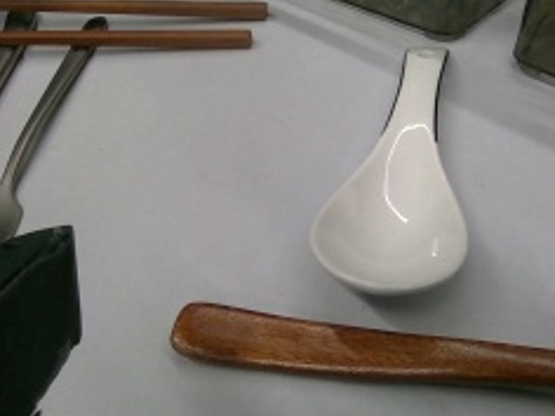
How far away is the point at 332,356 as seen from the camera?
0.13 meters

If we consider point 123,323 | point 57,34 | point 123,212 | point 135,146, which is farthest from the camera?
point 57,34

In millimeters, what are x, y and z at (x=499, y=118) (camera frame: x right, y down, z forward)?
(81, -33, 186)

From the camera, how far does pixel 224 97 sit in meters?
0.22

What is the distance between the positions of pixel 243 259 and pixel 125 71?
0.428 feet

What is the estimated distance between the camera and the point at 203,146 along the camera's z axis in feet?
0.65

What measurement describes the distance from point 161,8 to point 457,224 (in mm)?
197

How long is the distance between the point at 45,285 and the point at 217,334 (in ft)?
0.23

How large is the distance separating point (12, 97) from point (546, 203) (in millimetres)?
232

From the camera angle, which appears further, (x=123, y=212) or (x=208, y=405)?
(x=123, y=212)

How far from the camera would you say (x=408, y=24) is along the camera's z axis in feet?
0.76

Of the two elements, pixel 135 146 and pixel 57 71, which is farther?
pixel 57 71

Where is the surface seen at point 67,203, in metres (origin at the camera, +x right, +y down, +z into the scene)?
(-0.078, -0.002, 0.189)

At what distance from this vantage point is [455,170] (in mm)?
173

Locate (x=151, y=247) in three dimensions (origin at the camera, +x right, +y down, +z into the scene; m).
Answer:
(-0.042, 0.013, 0.169)

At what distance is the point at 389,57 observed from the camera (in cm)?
21.9

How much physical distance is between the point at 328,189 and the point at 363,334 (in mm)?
58

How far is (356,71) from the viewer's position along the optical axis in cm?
21.6

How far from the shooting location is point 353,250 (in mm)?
141

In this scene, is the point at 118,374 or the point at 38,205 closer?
the point at 118,374

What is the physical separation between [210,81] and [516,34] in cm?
13.2

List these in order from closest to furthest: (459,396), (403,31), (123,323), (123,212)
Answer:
1. (459,396)
2. (123,323)
3. (123,212)
4. (403,31)

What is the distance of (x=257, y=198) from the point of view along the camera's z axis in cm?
17.7
